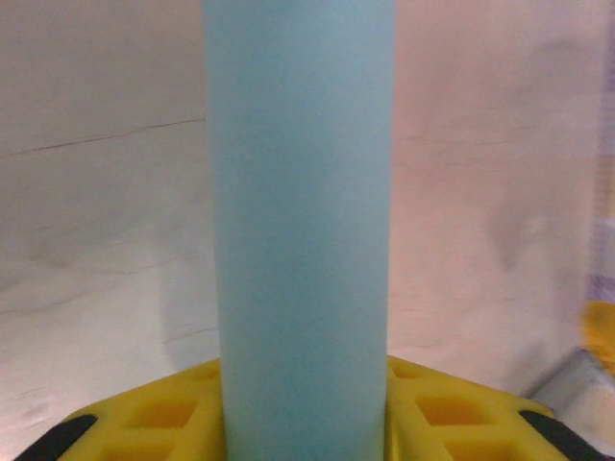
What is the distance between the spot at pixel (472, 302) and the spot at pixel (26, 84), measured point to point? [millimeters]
314mm
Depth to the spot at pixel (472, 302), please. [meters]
0.31m
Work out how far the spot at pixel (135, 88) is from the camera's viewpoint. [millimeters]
138mm
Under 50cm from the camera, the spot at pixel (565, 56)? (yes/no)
yes
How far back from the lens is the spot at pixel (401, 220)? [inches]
9in
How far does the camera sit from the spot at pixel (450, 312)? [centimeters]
29cm
